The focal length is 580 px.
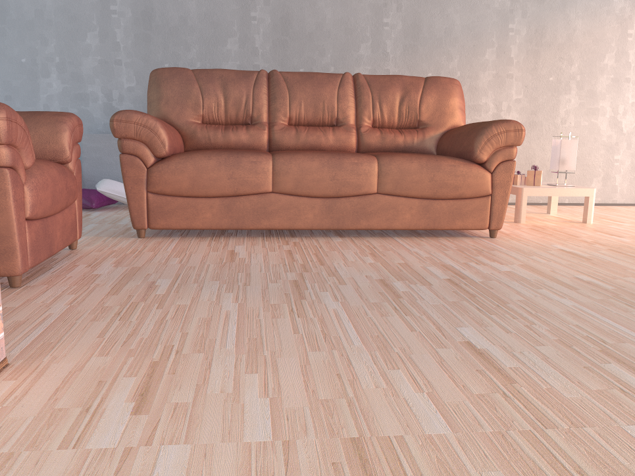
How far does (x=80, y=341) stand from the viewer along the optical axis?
4.95 feet

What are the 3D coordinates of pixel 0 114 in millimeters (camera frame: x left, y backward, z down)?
(985, -1824, -385)

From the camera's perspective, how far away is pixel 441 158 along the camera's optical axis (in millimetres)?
3162

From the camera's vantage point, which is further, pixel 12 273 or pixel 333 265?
pixel 333 265

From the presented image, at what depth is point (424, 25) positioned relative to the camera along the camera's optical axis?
4.71 m

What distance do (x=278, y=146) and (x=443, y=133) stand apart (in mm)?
1093

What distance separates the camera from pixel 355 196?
313cm

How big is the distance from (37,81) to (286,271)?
10.5ft

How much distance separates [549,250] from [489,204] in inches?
17.3

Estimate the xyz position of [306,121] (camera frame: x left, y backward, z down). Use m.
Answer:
(0.07, -3.72, -0.74)

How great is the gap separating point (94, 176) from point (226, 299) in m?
2.96

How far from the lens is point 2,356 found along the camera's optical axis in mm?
1328

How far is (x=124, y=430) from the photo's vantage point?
1.05 meters

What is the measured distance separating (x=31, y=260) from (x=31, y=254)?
0.06ft

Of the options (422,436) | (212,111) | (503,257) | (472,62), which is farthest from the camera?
(472,62)

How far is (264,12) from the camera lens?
4557 mm

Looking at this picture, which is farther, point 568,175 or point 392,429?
point 568,175

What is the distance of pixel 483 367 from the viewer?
1.38 metres

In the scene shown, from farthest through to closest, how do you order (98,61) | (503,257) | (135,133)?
(98,61) → (135,133) → (503,257)

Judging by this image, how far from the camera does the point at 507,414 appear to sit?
1142 millimetres

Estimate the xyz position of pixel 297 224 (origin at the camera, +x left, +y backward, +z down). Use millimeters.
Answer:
(105, -3102, -72)

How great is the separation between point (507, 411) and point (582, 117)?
14.7ft

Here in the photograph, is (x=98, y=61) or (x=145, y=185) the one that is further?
(x=98, y=61)
